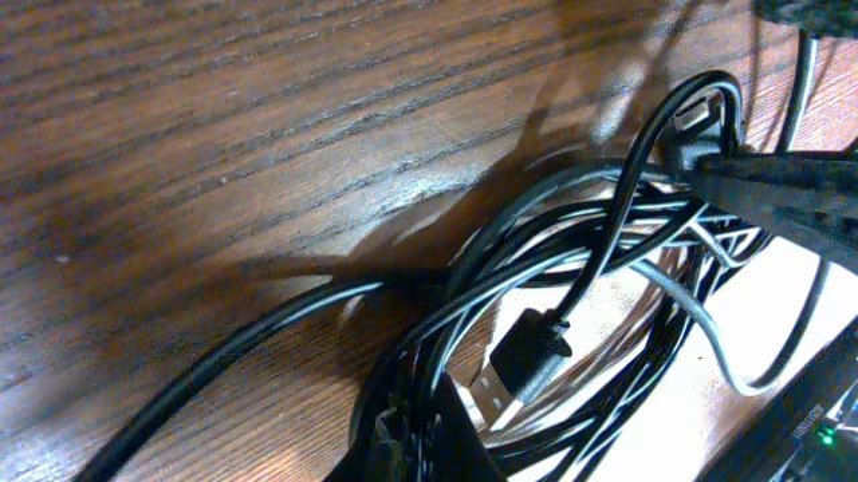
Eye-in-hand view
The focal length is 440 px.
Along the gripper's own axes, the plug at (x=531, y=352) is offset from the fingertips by 2.3 centimetres to the right, 0.9 centimetres up and 0.3 centimetres forward.
